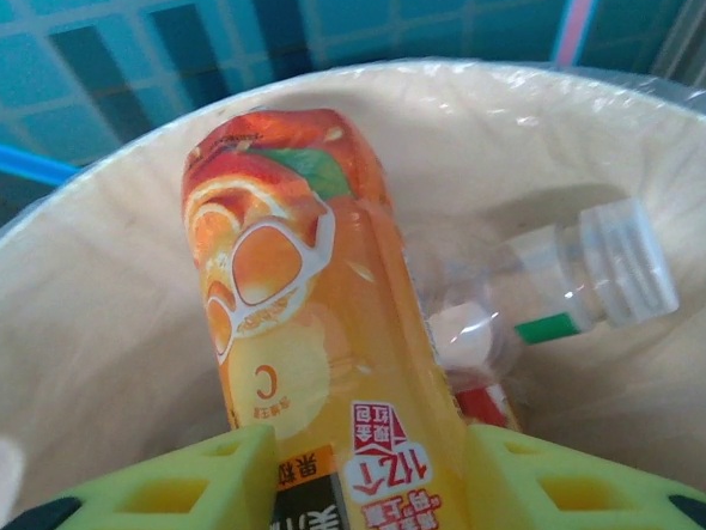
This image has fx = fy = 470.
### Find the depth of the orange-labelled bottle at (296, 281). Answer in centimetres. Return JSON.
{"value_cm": 10.7}

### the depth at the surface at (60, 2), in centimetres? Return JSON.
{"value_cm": 18.8}

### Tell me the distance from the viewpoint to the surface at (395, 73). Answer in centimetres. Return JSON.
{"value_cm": 16.2}

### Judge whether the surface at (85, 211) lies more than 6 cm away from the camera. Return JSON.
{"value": true}

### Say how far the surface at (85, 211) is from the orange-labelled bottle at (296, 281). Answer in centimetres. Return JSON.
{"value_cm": 7.9}

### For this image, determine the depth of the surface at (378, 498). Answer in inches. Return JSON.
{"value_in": 3.3}

